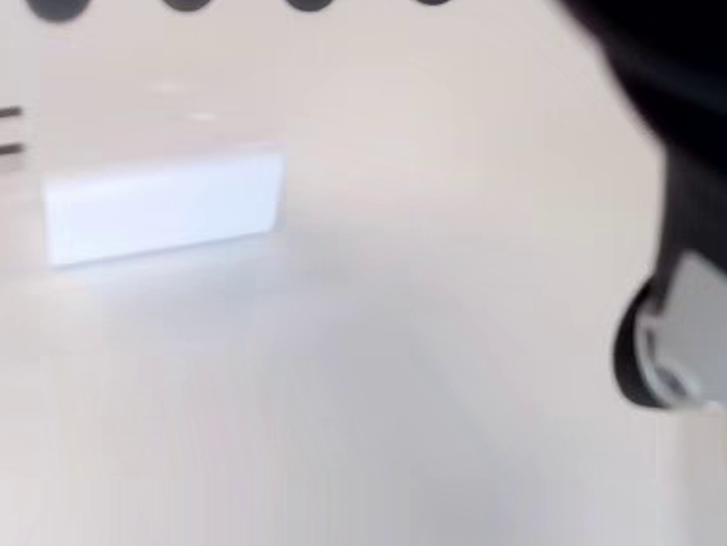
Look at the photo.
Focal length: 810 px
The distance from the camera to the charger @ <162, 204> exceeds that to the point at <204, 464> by 0.033 metres.
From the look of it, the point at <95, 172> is 0.189 metres from the camera.
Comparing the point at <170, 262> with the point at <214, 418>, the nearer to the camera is the point at <214, 418>.
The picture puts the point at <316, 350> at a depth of 0.198 metres.
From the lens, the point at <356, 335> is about 0.204 metres away.
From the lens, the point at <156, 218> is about 0.204 metres away.
